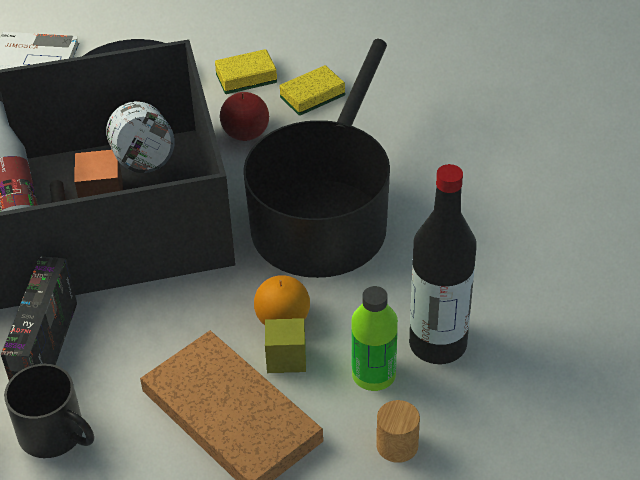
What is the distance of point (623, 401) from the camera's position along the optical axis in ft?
5.257

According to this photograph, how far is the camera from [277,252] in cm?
174.7

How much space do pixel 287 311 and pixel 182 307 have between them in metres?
0.164

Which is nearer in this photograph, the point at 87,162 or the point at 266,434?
the point at 266,434

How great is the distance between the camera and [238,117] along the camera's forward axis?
1910 millimetres

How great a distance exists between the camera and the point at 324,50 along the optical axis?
2111mm

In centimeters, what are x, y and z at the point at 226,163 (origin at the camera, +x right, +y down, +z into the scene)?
(-14.1, -11.5, 192.5)

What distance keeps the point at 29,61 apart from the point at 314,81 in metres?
0.471

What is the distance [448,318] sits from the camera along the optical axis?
62.40 inches

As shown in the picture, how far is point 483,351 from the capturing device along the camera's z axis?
5.455 feet

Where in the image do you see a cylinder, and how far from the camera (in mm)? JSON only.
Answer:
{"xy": [398, 431], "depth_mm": 1507}

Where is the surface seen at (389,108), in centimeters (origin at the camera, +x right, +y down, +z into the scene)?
(10.9, -20.6, 200.5)

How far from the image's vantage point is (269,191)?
73.26 inches

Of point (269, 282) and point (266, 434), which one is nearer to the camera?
point (266, 434)

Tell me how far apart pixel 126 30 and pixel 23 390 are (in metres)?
0.799

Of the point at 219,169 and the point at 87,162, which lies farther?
the point at 87,162

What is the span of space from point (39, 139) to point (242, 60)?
0.352 meters

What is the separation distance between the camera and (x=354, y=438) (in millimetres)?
1572
